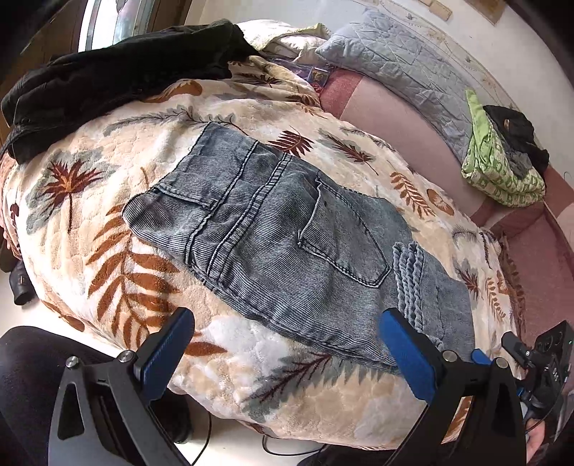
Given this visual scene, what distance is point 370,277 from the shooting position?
0.215 meters

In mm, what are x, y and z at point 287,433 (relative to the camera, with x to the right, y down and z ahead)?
(1, 161, 139)

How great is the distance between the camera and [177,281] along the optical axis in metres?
0.156

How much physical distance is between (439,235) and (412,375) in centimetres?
38.1

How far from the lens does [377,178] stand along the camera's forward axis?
40.1 cm

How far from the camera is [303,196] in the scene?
7.35 inches

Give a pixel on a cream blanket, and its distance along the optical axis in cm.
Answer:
[108, 222], 14.9 cm

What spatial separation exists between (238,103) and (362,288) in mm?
353

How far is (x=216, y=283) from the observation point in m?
0.141

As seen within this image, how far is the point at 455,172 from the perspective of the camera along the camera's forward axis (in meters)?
0.561

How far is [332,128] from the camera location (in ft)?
1.561

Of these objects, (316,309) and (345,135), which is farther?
(345,135)

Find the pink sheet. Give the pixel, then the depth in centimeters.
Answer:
(395,118), 55.0 centimeters

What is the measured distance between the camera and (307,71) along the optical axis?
1.776 feet

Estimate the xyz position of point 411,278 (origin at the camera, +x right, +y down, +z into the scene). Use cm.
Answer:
(15.1, 3.9, 23.3)

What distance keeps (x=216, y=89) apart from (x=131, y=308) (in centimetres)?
42.8

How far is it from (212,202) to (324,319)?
0.123 m

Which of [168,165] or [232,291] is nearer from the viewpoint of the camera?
[232,291]

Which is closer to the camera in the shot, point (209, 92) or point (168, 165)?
point (168, 165)
